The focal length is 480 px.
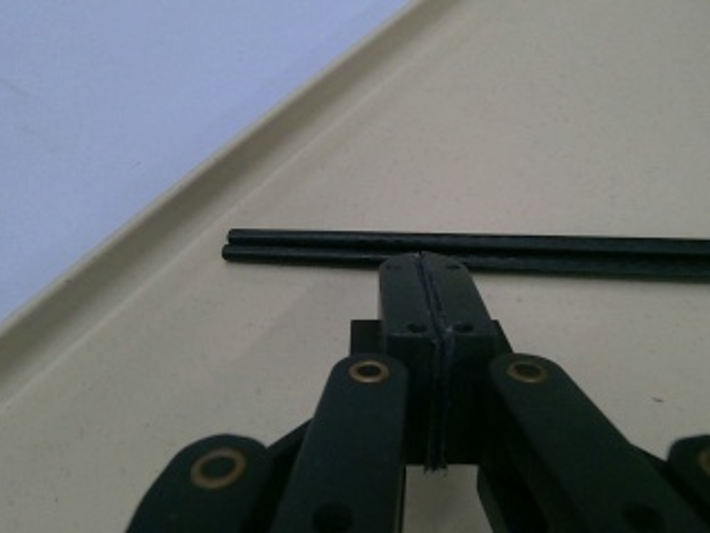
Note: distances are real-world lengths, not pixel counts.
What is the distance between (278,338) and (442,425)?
60 mm

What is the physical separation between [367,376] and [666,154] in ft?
0.41

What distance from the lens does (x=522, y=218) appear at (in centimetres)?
13.2

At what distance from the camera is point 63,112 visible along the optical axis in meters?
0.17

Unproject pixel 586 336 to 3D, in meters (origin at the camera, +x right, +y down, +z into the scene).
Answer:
(0.057, 0.017, 0.117)

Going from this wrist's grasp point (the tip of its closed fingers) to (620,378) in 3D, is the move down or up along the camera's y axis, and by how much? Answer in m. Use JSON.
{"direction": "down", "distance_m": 0.019}

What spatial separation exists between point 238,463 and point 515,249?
0.307ft

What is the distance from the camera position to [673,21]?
163 millimetres

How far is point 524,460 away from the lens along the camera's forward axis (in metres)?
0.06

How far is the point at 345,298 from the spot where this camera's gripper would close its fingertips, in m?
0.02

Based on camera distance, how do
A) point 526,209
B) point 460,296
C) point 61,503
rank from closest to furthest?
point 460,296 < point 61,503 < point 526,209

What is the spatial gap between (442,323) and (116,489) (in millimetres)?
86

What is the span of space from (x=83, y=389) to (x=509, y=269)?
0.11 metres

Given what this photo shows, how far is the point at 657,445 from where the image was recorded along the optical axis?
0.344 ft

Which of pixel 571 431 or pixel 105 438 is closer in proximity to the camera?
pixel 571 431

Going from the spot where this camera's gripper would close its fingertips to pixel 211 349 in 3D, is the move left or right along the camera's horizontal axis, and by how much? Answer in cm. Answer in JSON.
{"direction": "left", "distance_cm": 4.9}

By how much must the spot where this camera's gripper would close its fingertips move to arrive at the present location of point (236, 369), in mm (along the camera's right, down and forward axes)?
(-42, 18, 6)

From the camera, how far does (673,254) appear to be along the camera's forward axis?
0.12 m

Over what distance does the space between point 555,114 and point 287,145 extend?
8.4 cm

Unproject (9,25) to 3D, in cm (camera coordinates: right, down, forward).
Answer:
(-13.2, -9.2, 18.7)

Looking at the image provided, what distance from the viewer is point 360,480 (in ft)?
0.16

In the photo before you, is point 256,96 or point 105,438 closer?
point 105,438

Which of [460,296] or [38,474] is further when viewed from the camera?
[38,474]

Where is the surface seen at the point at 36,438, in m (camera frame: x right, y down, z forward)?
(-0.075, 0.041, 0.115)

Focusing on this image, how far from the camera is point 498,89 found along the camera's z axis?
0.15 metres

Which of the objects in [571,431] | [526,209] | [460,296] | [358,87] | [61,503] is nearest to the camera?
[571,431]

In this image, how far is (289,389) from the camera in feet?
0.38
